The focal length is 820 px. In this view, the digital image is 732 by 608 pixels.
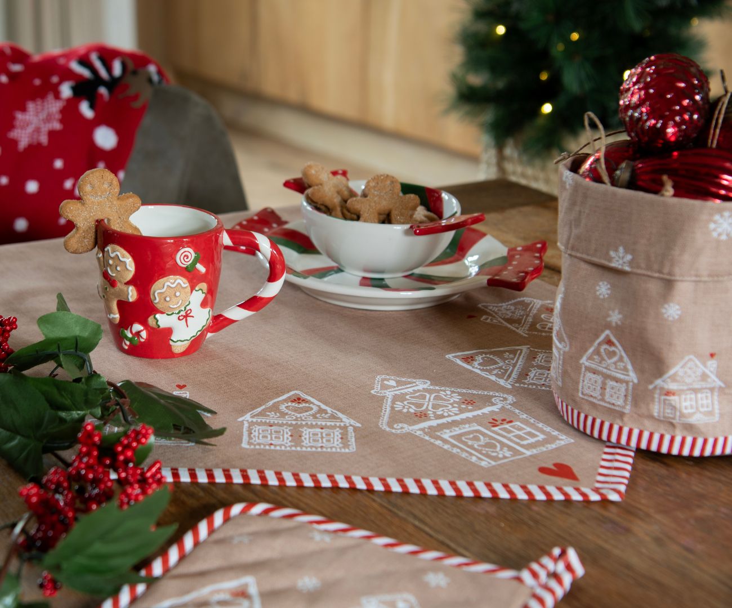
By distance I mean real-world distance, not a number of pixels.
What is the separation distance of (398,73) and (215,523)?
3.19 m

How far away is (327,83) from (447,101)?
130cm

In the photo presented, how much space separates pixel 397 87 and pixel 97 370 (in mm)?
3013

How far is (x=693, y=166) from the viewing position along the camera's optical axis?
486mm

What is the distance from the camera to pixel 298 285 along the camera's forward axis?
30.5 inches

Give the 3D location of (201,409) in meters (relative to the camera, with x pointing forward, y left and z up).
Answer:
(0.54, 0.11, -0.07)

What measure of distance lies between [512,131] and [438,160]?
50.6 inches

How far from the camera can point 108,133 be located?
1.37 meters

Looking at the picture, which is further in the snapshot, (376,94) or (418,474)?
(376,94)

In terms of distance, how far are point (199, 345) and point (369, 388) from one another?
0.49ft

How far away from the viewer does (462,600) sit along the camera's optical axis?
0.39 metres

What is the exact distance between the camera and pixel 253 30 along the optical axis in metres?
4.10

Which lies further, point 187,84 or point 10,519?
point 187,84

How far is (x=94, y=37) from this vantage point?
3346mm

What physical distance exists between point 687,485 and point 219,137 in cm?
111

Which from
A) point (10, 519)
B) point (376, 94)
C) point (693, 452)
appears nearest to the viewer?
point (10, 519)

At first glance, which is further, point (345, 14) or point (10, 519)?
point (345, 14)

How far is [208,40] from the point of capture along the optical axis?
4379 millimetres

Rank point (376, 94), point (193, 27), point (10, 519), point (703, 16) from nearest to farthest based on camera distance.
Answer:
point (10, 519)
point (703, 16)
point (376, 94)
point (193, 27)

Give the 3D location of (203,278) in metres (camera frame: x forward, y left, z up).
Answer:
(0.63, 0.12, 0.02)

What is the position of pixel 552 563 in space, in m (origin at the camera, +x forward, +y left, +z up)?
(0.42, -0.09, -0.13)

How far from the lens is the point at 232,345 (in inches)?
26.4

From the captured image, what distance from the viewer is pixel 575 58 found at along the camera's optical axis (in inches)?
77.4
